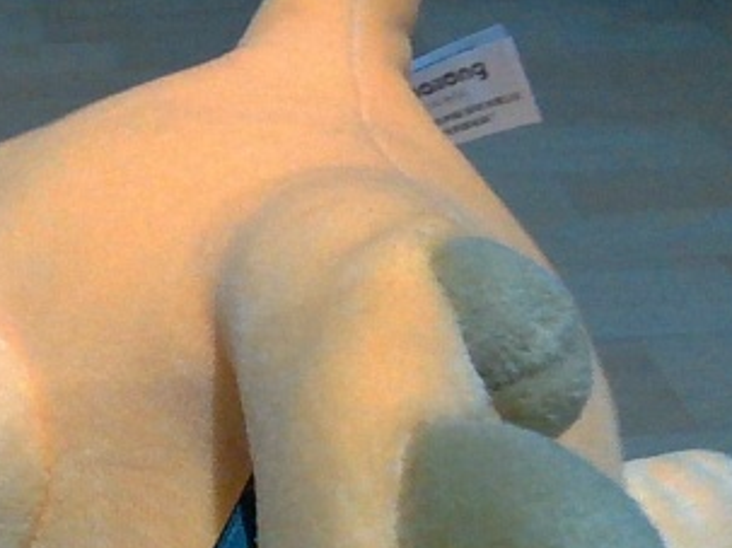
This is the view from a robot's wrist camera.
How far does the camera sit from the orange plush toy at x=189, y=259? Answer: The distance from the camera to the orange plush toy at x=189, y=259 is 4.7 inches.
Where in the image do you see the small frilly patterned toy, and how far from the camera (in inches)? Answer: This photo doesn't show any small frilly patterned toy.
